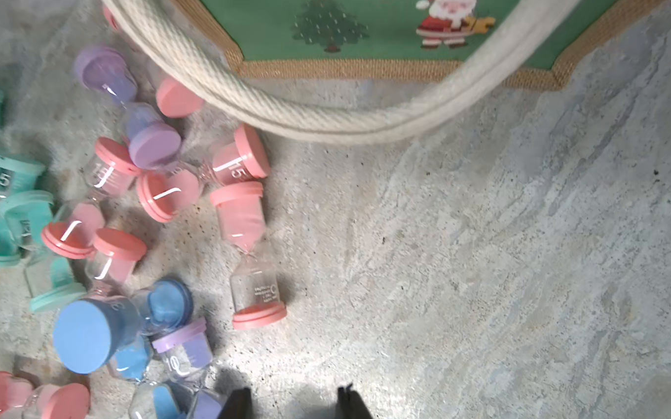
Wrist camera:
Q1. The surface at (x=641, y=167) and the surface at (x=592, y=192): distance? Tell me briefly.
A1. The surface at (x=641, y=167) and the surface at (x=592, y=192) sit about 0.035 metres from each other.

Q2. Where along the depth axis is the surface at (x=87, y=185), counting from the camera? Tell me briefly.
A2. The z-distance from the camera to the surface at (x=87, y=185) is 0.296 metres.

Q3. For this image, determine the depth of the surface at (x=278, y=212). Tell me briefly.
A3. The surface at (x=278, y=212) sits 0.287 metres from the camera.

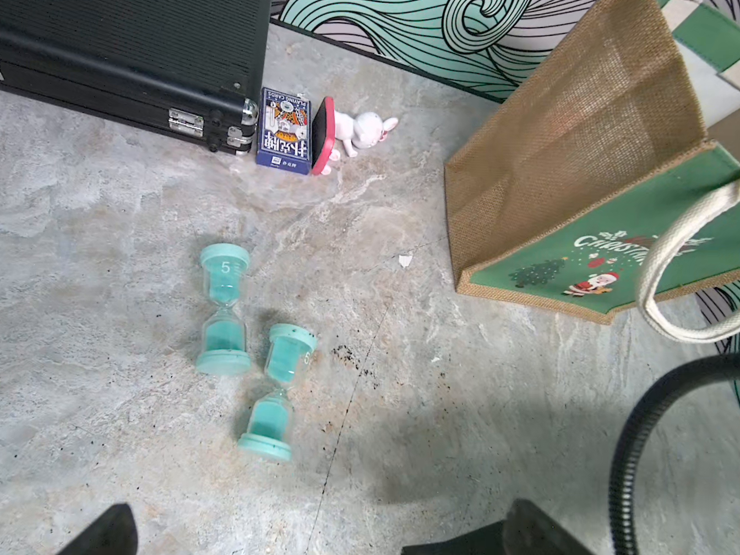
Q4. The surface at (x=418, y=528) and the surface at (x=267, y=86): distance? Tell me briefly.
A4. The surface at (x=418, y=528) and the surface at (x=267, y=86) sit about 0.479 metres from each other.

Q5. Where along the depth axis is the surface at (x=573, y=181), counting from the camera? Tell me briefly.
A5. The z-distance from the camera to the surface at (x=573, y=181) is 0.360 metres.

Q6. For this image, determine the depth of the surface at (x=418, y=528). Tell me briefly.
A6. The surface at (x=418, y=528) sits 0.329 metres from the camera.

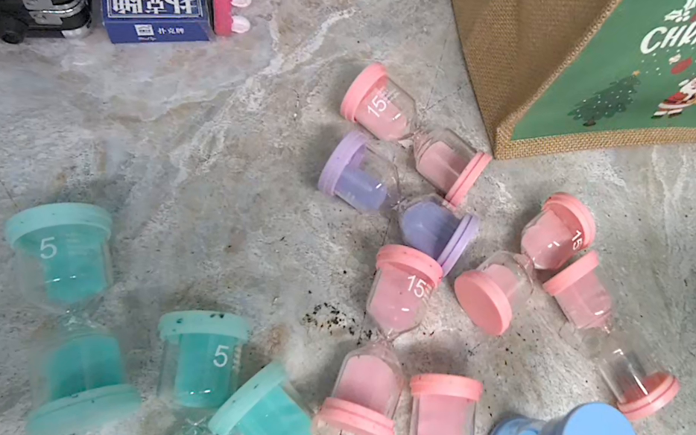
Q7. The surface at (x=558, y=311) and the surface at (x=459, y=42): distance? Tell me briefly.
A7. The surface at (x=558, y=311) and the surface at (x=459, y=42) sit about 0.224 metres from each other.

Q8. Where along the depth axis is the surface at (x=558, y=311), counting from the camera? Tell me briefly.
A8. The z-distance from the camera to the surface at (x=558, y=311) is 0.340 metres.

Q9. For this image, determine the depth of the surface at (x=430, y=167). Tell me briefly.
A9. The surface at (x=430, y=167) sits 0.345 metres from the camera.

